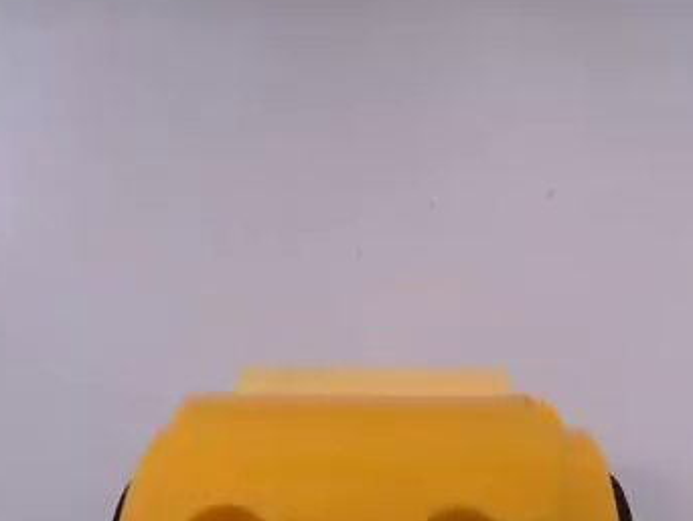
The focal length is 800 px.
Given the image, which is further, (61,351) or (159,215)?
(159,215)

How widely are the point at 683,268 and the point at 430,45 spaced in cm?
8.5

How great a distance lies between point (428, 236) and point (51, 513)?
8.1cm

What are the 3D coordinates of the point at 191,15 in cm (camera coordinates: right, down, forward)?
(-3.9, -6.3, 21.1)

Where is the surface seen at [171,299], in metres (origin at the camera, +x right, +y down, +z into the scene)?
(-0.032, 0.007, 0.147)

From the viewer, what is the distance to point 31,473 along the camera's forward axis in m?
0.13

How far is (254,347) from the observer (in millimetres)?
139

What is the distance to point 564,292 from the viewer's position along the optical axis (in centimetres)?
14.3

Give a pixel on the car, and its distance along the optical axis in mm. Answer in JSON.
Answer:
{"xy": [357, 515], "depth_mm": 67}

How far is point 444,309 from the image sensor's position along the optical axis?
5.59 inches

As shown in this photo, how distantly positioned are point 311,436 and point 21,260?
103mm

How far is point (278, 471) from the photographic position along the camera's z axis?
0.07 m

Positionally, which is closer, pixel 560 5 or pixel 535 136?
pixel 535 136

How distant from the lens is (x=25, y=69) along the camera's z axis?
198 mm

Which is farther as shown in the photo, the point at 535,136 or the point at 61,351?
the point at 535,136

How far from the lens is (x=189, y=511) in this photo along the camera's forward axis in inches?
2.63

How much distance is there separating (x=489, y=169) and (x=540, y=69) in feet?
0.12

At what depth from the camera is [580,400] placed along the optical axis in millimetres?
128
